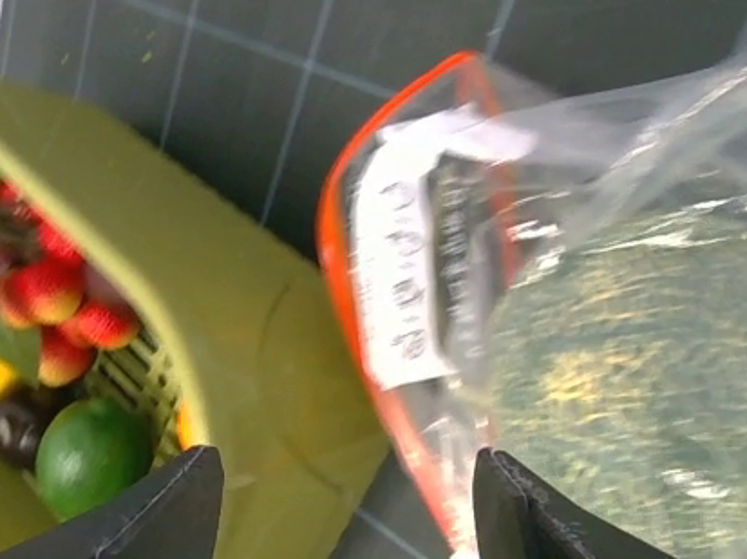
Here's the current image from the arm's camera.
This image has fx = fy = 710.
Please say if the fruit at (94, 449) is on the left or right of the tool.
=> Left.
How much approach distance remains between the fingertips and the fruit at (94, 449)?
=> 163 millimeters.
